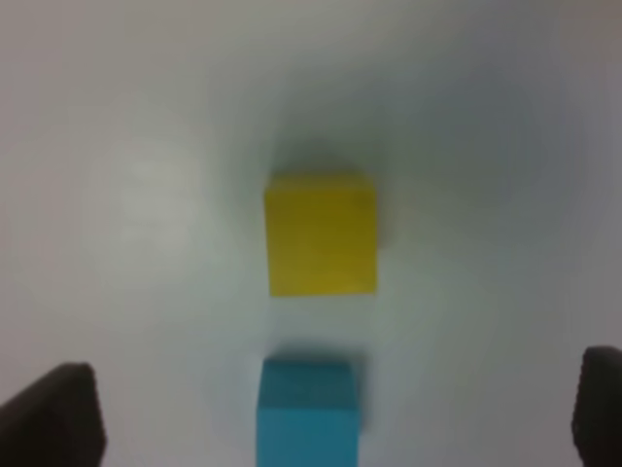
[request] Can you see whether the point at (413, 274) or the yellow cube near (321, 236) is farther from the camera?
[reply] The point at (413, 274)
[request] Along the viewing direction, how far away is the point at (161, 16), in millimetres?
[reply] About 232 mm
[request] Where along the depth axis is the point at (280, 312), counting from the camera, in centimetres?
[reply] About 26.0 cm
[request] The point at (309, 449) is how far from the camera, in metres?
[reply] About 0.233 m
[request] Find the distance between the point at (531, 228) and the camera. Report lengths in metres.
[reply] About 0.254 m
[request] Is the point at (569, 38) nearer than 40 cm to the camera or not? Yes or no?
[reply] Yes
